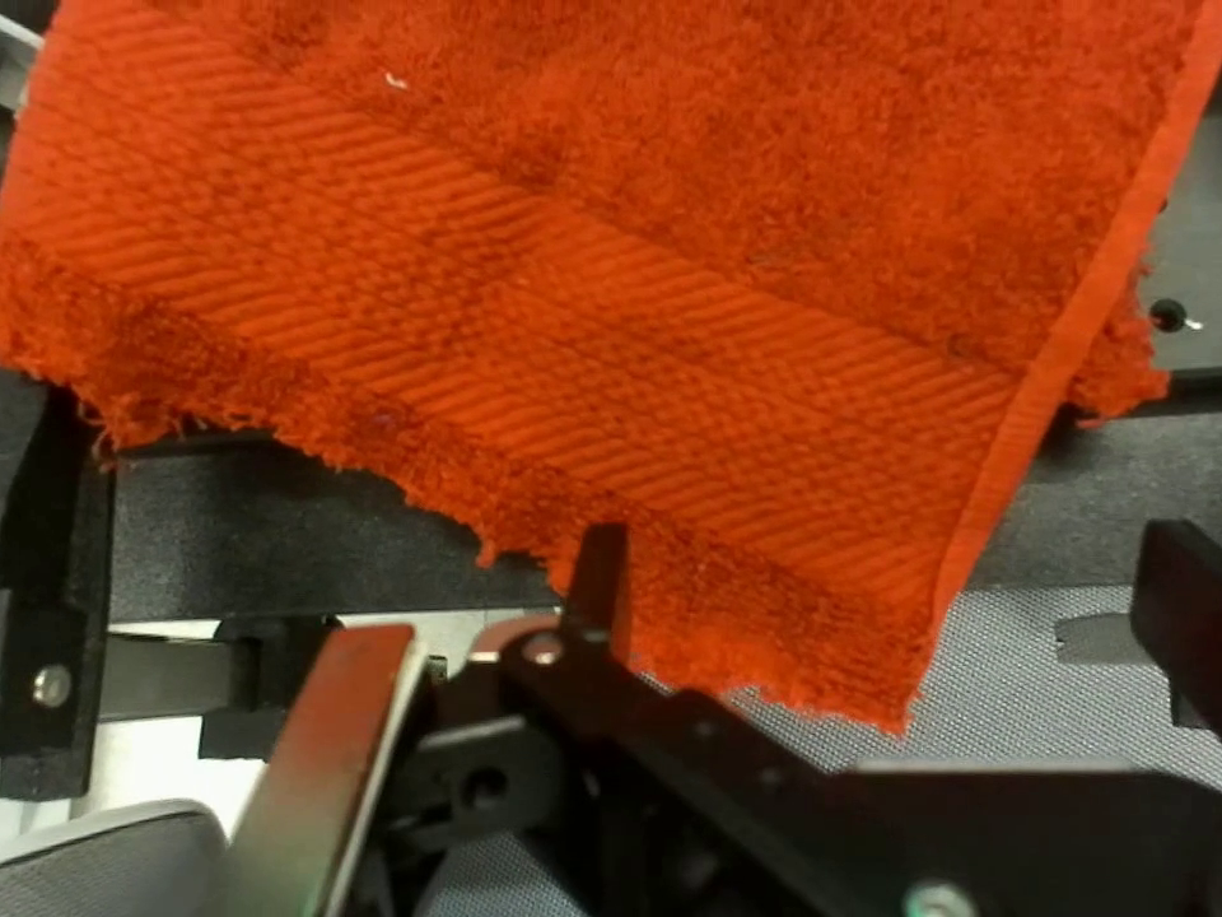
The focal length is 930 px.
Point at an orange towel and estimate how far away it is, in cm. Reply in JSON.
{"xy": [663, 265], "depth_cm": 19.0}
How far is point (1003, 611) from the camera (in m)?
0.414
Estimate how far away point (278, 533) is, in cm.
21.4
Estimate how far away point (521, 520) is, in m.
0.197
